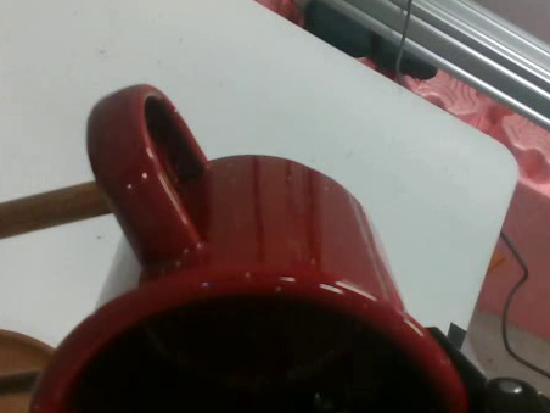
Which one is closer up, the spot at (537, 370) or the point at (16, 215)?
That's the point at (16, 215).
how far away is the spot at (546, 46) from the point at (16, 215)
Estimated: 80.2 centimeters.
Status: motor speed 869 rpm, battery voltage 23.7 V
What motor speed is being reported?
869 rpm
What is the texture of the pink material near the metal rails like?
It has a bumpy, wavy surface.
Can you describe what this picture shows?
A glossy red mug is seen close up from above over a white tabletop, with a wooden rod at the left and metal rails and pink wavy material in the background.
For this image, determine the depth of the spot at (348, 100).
I'd estimate 64.2 centimeters.
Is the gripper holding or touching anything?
I can't tell from this view.
